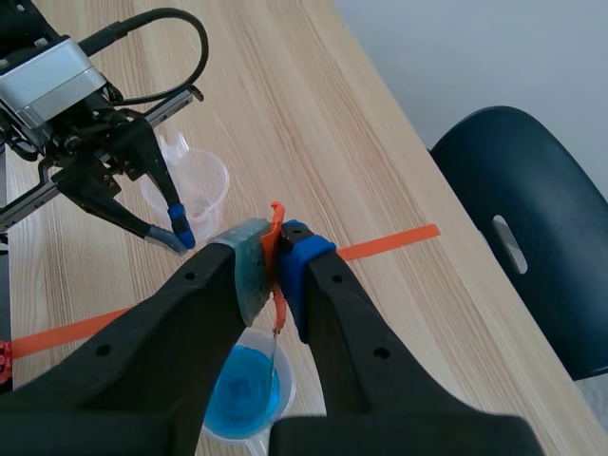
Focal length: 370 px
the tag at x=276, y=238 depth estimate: 119 millimetres
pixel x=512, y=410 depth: 426 millimetres
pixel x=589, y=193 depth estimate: 532 millimetres
